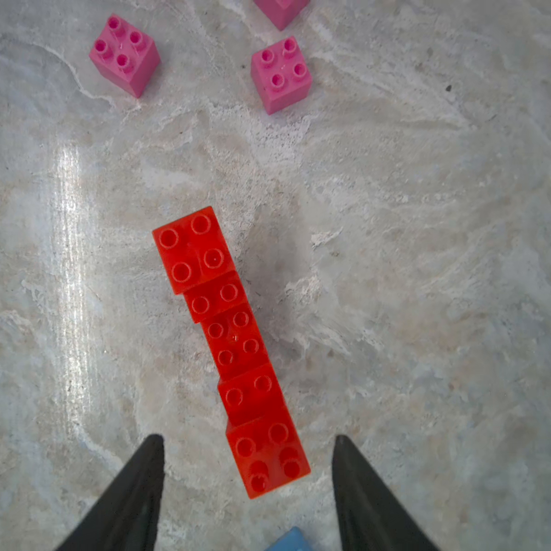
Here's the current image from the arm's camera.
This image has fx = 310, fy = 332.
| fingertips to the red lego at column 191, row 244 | 88 millimeters |
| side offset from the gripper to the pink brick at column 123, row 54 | 85 millimeters left |
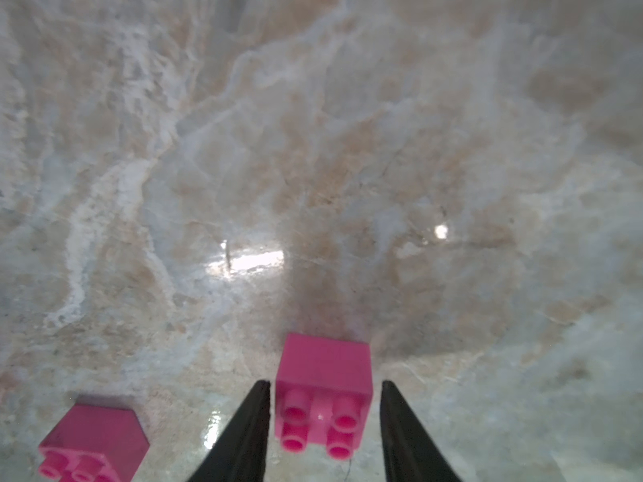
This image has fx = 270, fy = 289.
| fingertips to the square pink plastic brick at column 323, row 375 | 13 millimeters |
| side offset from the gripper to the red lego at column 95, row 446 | 105 millimeters left |
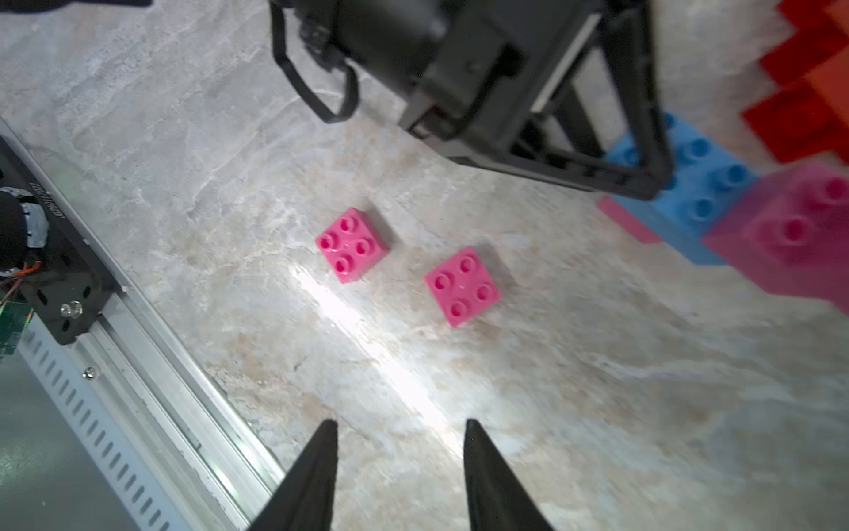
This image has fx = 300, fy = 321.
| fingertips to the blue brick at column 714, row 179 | 150 millimeters |
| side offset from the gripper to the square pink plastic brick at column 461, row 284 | 28 millimeters right |
